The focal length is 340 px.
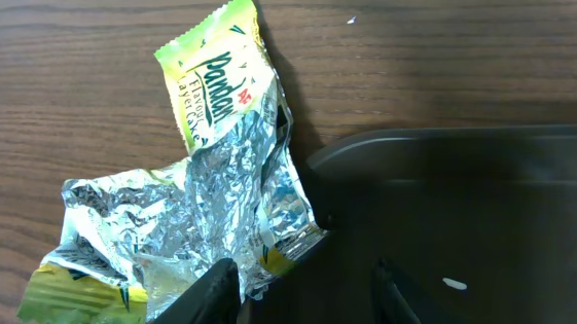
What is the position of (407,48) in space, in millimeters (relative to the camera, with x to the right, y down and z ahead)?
(49, -46, 133)

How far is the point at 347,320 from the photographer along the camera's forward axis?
111mm

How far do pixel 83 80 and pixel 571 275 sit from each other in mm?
232

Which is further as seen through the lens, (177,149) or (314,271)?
(177,149)

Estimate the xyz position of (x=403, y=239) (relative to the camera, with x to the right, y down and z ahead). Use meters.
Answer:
(0.039, 0.026, 0.112)

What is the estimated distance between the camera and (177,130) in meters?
0.16

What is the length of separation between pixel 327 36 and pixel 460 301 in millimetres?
115

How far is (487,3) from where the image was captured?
12.8cm

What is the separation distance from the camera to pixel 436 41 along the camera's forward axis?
0.13 m

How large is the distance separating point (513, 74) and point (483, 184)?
4.4cm

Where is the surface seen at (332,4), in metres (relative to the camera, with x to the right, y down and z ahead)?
(0.020, -0.072, 0.151)

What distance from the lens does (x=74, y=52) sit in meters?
0.20

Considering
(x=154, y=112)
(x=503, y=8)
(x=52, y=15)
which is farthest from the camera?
(x=52, y=15)

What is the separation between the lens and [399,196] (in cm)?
11.7

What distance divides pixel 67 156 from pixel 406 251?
169 millimetres

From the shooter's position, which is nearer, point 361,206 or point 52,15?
point 361,206

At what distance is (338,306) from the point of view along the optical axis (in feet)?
0.37

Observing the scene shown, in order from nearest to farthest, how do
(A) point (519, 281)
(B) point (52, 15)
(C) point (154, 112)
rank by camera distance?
(A) point (519, 281)
(C) point (154, 112)
(B) point (52, 15)

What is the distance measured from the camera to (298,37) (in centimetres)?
15.1

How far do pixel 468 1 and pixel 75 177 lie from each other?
19.6 centimetres

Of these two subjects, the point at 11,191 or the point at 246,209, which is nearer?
the point at 246,209

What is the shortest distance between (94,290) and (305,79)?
0.346 ft

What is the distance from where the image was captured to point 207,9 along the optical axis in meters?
0.17
